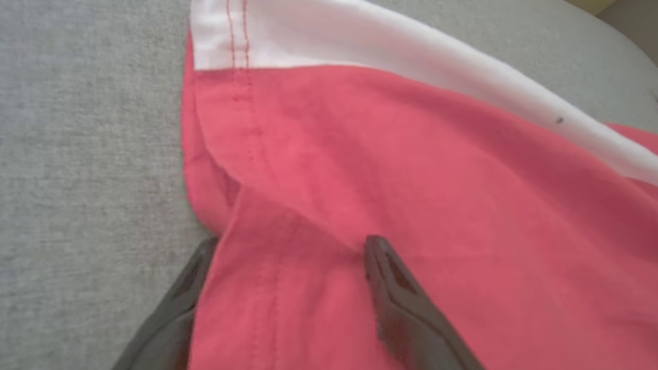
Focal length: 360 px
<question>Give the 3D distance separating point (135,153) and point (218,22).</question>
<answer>Around 0.052 m</answer>
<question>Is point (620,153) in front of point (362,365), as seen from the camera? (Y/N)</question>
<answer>N</answer>
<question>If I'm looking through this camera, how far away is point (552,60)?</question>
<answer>Around 0.263 m</answer>
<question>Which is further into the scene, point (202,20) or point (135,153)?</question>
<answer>Point (202,20)</answer>
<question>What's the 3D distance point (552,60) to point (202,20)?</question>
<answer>Around 0.245 m</answer>
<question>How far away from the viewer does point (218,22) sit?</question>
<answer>Around 0.116 m</answer>
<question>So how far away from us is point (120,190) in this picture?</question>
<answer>Around 0.088 m</answer>
